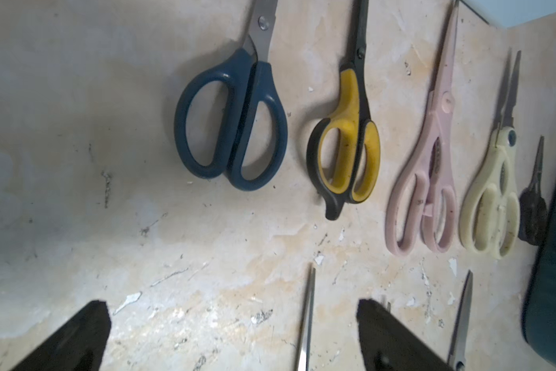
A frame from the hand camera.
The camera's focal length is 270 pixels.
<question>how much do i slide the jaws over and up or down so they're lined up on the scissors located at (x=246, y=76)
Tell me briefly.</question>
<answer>0.1 inches right and 2.4 inches up to line up with the scissors located at (x=246, y=76).</answer>
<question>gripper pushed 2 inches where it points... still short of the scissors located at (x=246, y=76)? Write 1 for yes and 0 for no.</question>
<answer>1</answer>
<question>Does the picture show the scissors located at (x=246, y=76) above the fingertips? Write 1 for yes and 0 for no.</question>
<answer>1.</answer>
